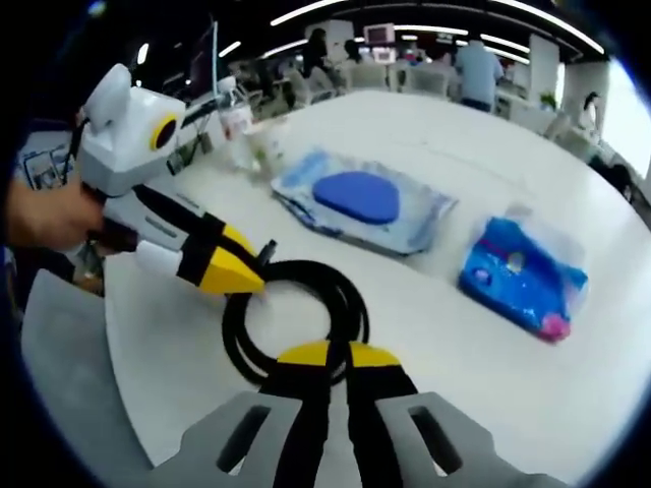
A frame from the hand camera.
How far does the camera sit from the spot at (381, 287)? Approx. 17.0 cm
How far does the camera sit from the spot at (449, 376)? Approx. 11.4 cm
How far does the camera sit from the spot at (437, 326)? Approx. 14.0 cm
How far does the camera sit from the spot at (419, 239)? Approx. 17.9 cm
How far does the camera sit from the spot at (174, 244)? Approx. 10.4 cm
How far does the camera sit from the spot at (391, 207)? Approx. 21.6 cm
